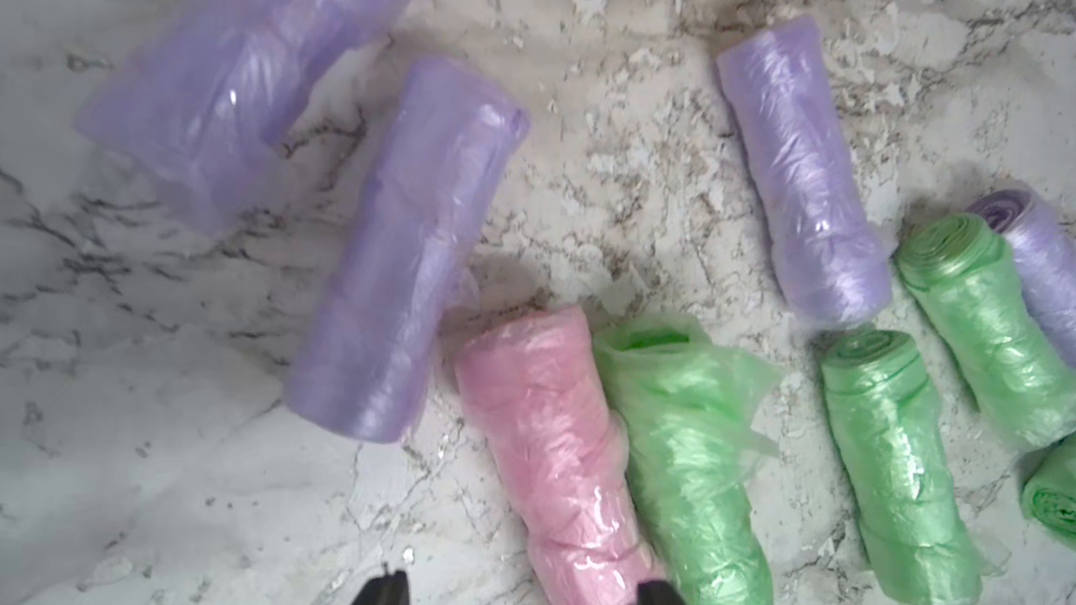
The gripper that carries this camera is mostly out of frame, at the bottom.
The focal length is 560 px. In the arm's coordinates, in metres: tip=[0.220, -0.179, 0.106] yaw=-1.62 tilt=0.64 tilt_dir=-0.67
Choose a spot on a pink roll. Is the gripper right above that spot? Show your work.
Pink roll: at (530, 379)
Spot straight below the gripper: (399, 465)
Offset right in the picture ≈ 0.031 m
Offset up in the picture ≈ 0.028 m
Picture right, in the arm's axes = (cos(yaw), sin(yaw)) = (cos(-1.62), sin(-1.62)) = (-0.049, -0.999)
Picture up, in the arm's axes = (-sin(yaw), cos(yaw)) = (0.999, -0.049)
Move = offset right * picture right + offset up * picture up = 0.031 * (-0.049, -0.999) + 0.028 * (0.999, -0.049) = (0.026, -0.032) m
Goal = tip + move = (0.220, -0.179) + (0.026, -0.032) = (0.246, -0.211) m
Distance to move = sqrt(0.026^2 + (-0.032)^2) = 0.041 m
Lined up (within 0.02 m)? 0.041 >= 0.02, so no
